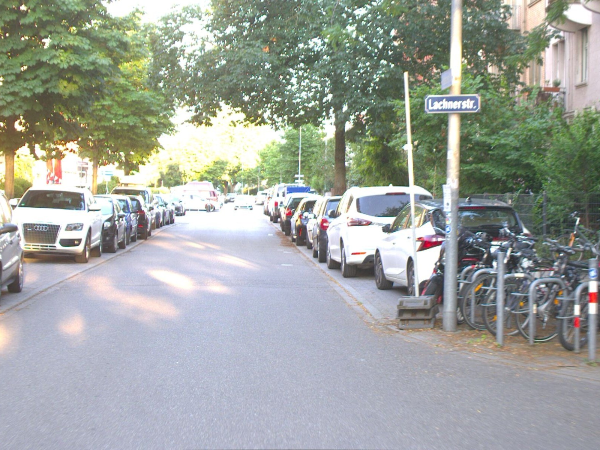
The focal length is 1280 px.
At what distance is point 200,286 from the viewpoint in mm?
20637

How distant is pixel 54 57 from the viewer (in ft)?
96.8

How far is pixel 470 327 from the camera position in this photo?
49.9 ft

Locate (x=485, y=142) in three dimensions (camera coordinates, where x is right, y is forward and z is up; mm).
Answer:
(4736, 32809, 2093)

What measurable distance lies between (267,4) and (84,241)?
50.8 ft

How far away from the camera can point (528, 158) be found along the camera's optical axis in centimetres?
3118

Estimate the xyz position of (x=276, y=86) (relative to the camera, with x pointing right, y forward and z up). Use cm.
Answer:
(-70, 3862, 414)

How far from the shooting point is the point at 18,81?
29.8m

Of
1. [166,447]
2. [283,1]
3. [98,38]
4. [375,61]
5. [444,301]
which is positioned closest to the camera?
[166,447]

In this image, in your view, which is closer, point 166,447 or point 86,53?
point 166,447

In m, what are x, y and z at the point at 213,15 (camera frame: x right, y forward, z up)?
(-2.78, 40.95, 6.64)

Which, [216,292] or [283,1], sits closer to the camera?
[216,292]

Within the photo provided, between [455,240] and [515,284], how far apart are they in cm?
110

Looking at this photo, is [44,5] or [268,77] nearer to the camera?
[44,5]

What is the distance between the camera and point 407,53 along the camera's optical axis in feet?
130

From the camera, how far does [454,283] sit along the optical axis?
47.8 ft

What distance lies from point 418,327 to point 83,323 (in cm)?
396

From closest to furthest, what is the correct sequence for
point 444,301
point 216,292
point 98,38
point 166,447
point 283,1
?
point 166,447
point 444,301
point 216,292
point 98,38
point 283,1

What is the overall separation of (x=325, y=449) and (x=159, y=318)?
7.82m

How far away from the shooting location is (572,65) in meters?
47.0

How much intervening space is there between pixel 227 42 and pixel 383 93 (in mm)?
7080

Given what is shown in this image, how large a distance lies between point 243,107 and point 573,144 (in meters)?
13.6

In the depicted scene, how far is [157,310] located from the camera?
16655 millimetres
